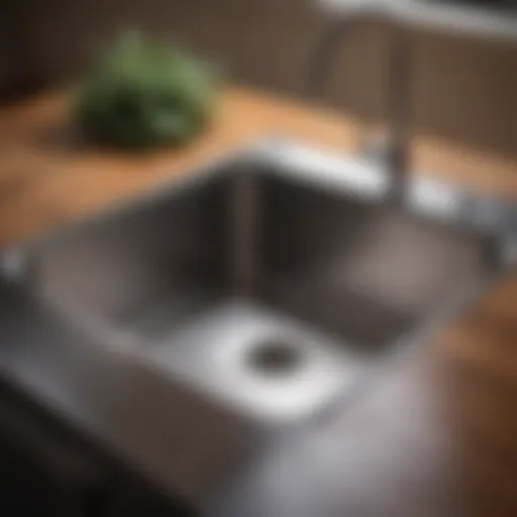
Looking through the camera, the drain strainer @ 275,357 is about 2.084 metres away.
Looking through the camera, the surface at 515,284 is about 1.814 metres away.
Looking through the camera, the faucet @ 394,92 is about 2.103 metres away.
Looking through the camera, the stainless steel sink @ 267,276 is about 2.169 metres away.
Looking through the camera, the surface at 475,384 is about 1.659 metres away.
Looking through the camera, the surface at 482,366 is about 1.683 metres away.
